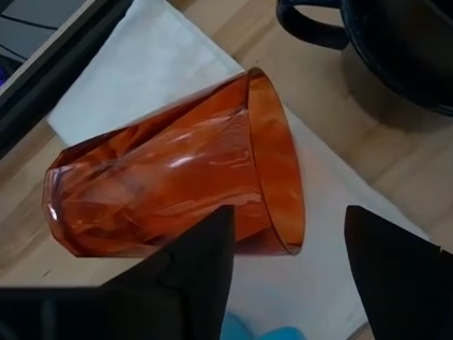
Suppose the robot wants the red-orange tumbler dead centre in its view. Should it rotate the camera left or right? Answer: Left.
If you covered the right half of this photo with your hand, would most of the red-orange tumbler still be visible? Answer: Yes.
